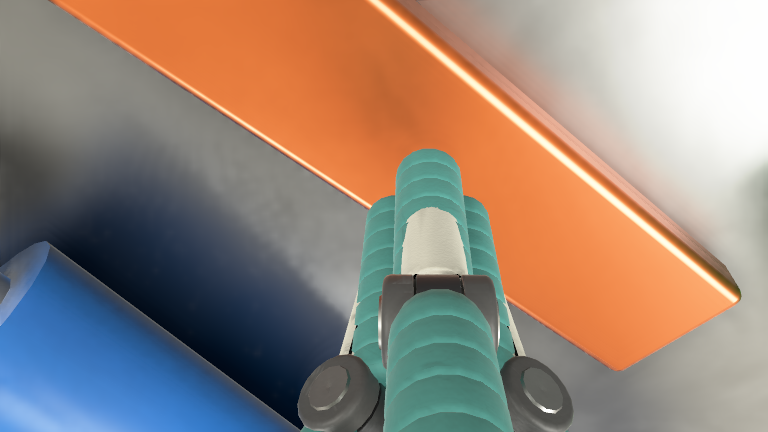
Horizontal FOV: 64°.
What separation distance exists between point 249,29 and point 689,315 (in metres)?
0.16

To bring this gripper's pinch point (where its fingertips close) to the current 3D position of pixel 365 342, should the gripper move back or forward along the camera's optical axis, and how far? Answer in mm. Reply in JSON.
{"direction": "back", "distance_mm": 25}

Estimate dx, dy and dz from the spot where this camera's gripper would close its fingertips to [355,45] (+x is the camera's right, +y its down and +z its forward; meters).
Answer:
(-0.016, -0.042, 0.010)

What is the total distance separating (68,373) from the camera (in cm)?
16.8

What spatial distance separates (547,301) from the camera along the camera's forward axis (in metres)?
0.19

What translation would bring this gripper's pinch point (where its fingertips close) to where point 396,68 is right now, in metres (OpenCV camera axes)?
(-0.007, -0.038, 0.013)

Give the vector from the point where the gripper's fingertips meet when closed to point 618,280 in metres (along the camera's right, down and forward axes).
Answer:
(0.061, 0.016, 0.054)

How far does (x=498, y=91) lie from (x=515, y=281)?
0.06 m

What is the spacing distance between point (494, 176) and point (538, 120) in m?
0.02

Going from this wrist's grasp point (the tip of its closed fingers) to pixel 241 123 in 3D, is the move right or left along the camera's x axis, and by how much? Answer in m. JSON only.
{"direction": "left", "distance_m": 0.045}

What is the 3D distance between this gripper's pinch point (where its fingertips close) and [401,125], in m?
0.03

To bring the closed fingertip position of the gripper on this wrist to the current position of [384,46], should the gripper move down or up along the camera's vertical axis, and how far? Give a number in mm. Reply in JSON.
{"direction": "up", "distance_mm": 42}

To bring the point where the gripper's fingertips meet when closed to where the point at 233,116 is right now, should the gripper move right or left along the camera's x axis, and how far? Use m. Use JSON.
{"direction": "left", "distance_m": 0.047}

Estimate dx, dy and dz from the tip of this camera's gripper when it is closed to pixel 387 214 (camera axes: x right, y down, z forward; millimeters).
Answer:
(-9, -3, 0)

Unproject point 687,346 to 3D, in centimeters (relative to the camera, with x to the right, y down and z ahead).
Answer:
(11.3, 4.9, 22.9)

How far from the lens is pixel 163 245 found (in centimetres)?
20.3

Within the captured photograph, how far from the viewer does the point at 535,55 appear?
0.16 meters

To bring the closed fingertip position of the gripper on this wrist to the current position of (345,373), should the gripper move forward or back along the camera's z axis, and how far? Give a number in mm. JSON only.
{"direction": "back", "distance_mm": 30}

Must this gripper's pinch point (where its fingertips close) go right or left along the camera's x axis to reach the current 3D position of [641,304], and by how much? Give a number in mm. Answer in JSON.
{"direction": "right", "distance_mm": 70}

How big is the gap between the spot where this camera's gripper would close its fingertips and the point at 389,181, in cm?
3.6
